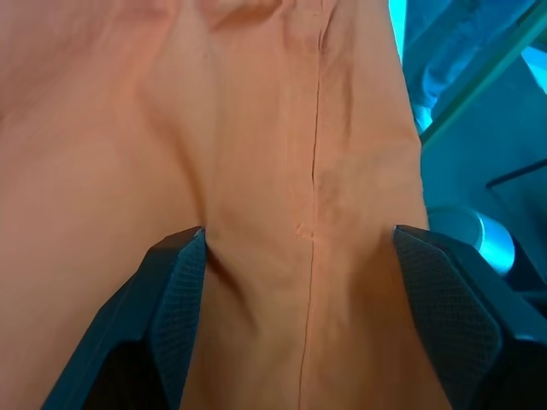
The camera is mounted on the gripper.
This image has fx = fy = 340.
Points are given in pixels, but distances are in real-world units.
The point at (263, 98) and the point at (161, 197) are 52 millimetres apart.
From the viewpoint of this photo, the point at (299, 357) is 91 millimetres away.
The camera sees the point at (263, 98) at a depth of 123 millimetres.
Measured from the camera, the farther of the point at (323, 80) and the point at (341, 266) is the point at (323, 80).
The distance separating the point at (323, 80) and the point at (331, 43) is roughly 19 millimetres.
Judging by eye, the point at (331, 43) is 137 millimetres from the camera.
